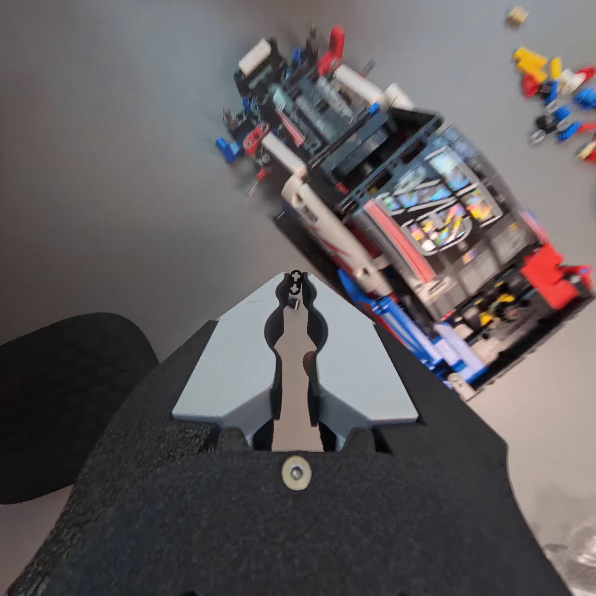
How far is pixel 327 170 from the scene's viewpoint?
0.152 meters

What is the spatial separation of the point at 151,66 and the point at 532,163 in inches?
12.29

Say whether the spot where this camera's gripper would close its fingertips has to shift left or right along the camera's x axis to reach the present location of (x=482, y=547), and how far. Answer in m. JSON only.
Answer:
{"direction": "right", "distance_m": 0.030}

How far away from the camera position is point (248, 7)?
19.6 centimetres

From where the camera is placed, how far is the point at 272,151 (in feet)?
0.545

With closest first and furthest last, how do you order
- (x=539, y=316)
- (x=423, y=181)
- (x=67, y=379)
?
(x=423, y=181)
(x=539, y=316)
(x=67, y=379)

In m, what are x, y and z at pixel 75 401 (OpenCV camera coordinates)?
(-0.175, 0.081, 0.196)

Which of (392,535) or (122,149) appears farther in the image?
(122,149)

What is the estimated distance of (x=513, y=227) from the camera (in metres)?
0.138

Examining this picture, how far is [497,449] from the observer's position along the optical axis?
200 mm

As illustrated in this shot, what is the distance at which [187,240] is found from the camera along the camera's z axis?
20.7 centimetres

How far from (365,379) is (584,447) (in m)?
0.276

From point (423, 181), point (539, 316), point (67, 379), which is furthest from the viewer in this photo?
point (67, 379)

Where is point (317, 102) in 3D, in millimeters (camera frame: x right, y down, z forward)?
(11, -117, 150)

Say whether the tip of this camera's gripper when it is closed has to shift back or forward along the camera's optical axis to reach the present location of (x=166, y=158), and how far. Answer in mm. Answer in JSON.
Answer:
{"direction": "forward", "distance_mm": 52}

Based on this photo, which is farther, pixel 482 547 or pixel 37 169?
pixel 37 169

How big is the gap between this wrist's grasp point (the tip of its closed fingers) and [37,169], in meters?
0.240

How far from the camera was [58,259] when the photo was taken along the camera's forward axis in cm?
21.1

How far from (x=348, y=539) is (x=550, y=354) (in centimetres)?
25.7

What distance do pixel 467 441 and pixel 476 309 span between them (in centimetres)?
11.6

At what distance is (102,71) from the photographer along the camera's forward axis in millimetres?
201

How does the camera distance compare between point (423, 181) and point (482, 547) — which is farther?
point (423, 181)

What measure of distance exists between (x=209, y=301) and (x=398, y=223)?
0.155 meters

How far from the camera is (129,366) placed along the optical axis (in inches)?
7.71

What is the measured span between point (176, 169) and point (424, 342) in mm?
229

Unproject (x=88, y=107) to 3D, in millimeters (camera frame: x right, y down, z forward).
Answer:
(-170, -154, 203)

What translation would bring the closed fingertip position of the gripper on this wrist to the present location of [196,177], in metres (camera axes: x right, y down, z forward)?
(-0.083, -0.084, 0.052)
